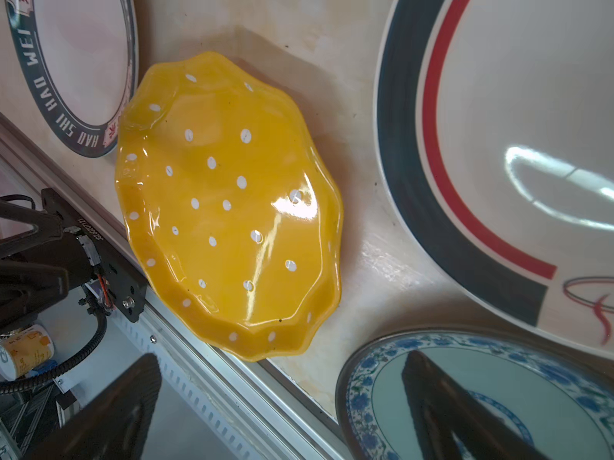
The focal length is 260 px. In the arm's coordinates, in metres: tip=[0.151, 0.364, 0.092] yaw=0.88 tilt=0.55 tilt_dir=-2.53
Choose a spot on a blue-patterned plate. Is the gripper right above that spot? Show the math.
Blue-patterned plate: at (566, 370)
Spot straight below the gripper: (332, 285)
Error right in the image ≈ 0.100 m
Error up in the image ≈ -0.014 m
Image right, in the arm's axes = (cos(yaw), sin(yaw)) = (cos(0.88), sin(0.88)) = (0.637, 0.771)
Image up, in the arm's axes = (-sin(yaw), cos(yaw)) = (-0.771, 0.637)
Move = error right * image right + error up * image up = 0.100 * (0.637, 0.771) + (-0.014) * (-0.771, 0.637) = (0.074, 0.068) m
Target = tip + move = (0.151, 0.364) + (0.074, 0.068) = (0.225, 0.432) m
Length of the move = sqrt(0.074^2 + 0.068^2) = 0.100 m
Lined up (within 0.02 m)? 0.100 >= 0.02, so no
